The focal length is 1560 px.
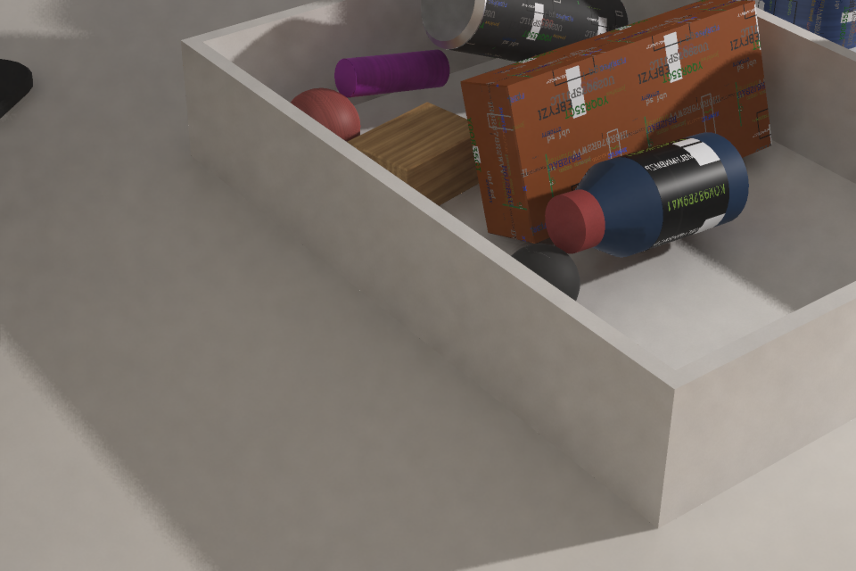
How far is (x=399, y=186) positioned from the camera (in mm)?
754

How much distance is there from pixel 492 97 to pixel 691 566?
277mm

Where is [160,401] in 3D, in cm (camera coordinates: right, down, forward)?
(-12.6, 5.5, 73.4)

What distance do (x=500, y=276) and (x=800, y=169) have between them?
0.291 meters

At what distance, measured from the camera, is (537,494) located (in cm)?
68.2

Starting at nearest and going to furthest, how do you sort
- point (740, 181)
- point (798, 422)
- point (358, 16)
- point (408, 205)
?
point (798, 422) → point (408, 205) → point (740, 181) → point (358, 16)

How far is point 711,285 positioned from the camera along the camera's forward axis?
0.813 m

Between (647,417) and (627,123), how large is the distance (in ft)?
0.808

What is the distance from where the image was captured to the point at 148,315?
31.19 inches

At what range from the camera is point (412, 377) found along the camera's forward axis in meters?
0.751

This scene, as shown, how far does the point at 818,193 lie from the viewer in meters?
0.892

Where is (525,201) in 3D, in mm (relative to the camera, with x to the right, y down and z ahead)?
(51, -44, 814)

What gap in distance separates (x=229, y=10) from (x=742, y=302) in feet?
1.552

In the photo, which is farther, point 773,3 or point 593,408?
point 773,3

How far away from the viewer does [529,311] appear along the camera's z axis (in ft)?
2.261

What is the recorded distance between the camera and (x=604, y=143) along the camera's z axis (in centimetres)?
83.7

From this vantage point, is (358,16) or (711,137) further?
(358,16)
